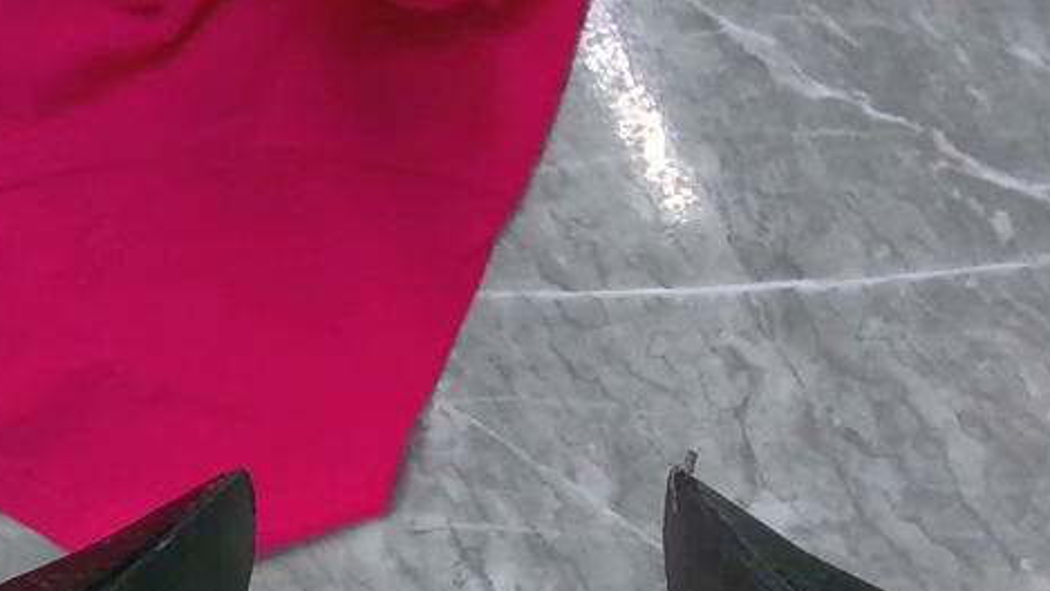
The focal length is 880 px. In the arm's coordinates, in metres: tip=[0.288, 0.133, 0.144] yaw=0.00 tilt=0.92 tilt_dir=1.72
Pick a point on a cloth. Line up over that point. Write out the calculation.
Cloth: pixel (162, 139)
Where the gripper would land: (554, 459)
Gap right in the image ≈ -0.128 m
Gap up in the image ≈ 0.105 m
Image right, in the arm's axes = (cos(yaw), sin(yaw)) = (cos(0.00), sin(0.00)) = (1.000, 0.000)
Image up, in the arm's axes = (-sin(yaw), cos(yaw)) = (0.000, 1.000)
Move = gap right * image right + gap up * image up = -0.128 * (1.000, 0.000) + 0.105 * (0.000, 1.000) = (-0.128, 0.105) m
Goal = tip + move = (0.288, 0.133) + (-0.128, 0.105) = (0.160, 0.238) m
Distance to move = sqrt((-0.128)^2 + 0.105^2) = 0.166 m
Lined up to begin with (within 0.02 m)? 0.166 >= 0.02, so no
